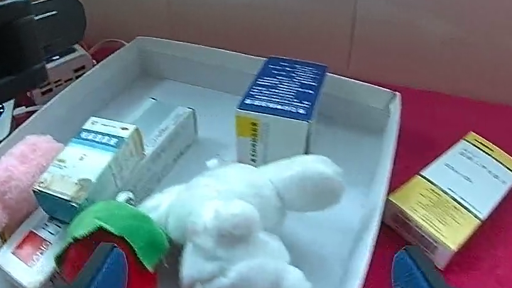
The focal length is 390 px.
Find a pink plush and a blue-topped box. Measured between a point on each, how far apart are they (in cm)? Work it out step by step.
Pink plush: pixel (15, 170), depth: about 19.9 cm
Blue-topped box: pixel (279, 110), depth: about 24.8 cm
Gap across the image: about 16.3 cm
Depth gap = 24.8 - 19.9 = 4.9 cm
Total distance = sqrt(gap across the image^2 + depth gap^2) = sqrt(16.3^2 + 4.9^2) = 17.0 cm
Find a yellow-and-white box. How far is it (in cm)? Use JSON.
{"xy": [455, 199], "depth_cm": 22.8}
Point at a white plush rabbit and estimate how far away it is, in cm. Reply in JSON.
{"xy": [245, 230], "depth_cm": 16.7}
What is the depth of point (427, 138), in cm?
31.3
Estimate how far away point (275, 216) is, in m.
0.199
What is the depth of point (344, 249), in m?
0.228
